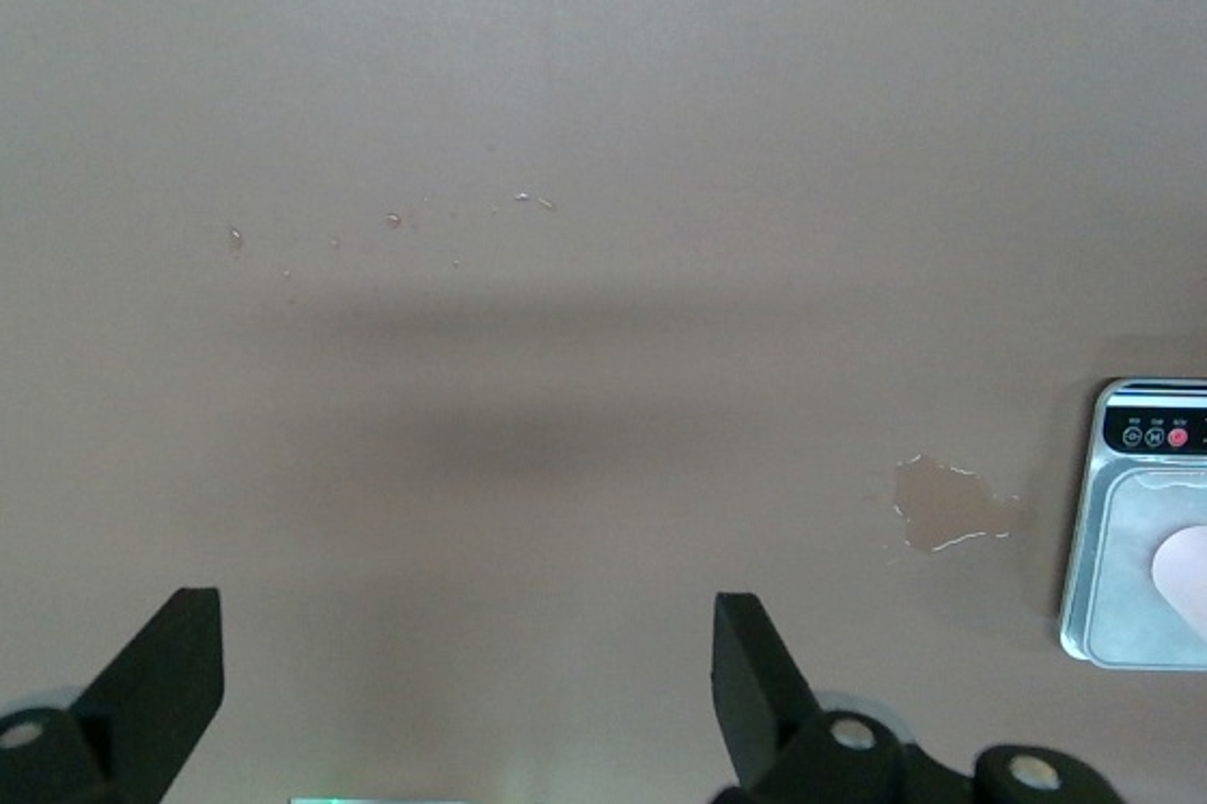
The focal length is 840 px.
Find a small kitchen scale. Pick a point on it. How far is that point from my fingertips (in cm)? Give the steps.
Where the fingertips would meet: at (471, 611), depth ≈ 16.4 cm
Small kitchen scale: at (1136, 561), depth ≈ 54.2 cm
Ahead = object depth - fingertip depth = 54.2 - 16.4 = 37.8 cm
Right of the fingertips ≈ 41.2 cm
Down from the fingertips ≈ 11.2 cm
Straight-line distance = sqrt(ahead^2 + right^2 + down^2) = sqrt(37.8^2 + 41.2^2 + 11.2^2) = 57.0 cm
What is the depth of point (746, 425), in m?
0.563
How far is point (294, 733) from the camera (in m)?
0.623
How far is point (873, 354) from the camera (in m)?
0.551
